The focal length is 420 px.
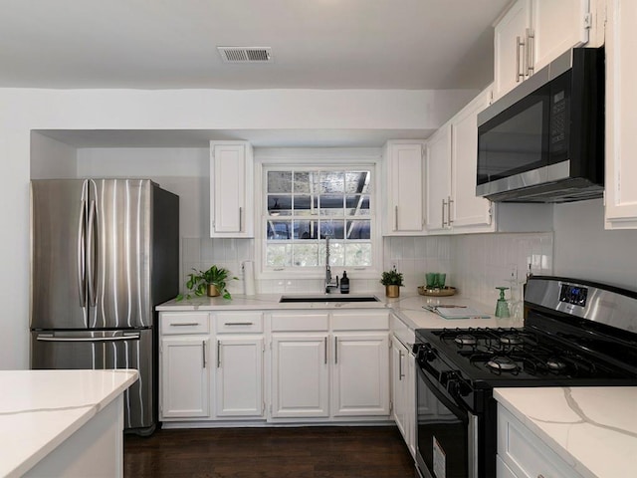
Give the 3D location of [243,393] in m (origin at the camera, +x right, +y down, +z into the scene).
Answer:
(-0.54, 1.11, 3.03)

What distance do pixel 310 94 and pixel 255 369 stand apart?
2021 millimetres

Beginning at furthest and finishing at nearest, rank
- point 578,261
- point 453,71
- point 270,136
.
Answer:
point 270,136
point 453,71
point 578,261

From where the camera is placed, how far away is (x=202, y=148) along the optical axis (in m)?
3.63

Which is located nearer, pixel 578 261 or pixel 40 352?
pixel 578 261

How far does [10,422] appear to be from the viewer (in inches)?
43.5

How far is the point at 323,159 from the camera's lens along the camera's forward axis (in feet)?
12.1

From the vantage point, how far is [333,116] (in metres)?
3.03

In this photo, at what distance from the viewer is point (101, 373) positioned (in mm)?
1529

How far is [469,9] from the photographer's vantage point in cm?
199

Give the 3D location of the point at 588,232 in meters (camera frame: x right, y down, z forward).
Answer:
(1.23, -0.03, 1.92)

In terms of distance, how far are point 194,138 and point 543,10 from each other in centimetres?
247

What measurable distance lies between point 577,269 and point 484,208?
51cm

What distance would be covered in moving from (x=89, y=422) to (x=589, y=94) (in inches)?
73.2

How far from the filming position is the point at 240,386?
303cm

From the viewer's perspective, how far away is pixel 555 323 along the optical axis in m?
1.91

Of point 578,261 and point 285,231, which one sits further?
point 285,231

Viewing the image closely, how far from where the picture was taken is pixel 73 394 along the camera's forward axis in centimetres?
131

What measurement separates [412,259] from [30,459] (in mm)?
3135

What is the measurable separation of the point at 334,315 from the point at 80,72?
2332 mm

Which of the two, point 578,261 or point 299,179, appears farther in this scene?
point 299,179

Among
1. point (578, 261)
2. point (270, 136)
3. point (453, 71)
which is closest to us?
point (578, 261)

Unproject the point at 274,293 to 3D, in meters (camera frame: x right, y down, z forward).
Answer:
(-0.38, 0.47, 3.64)
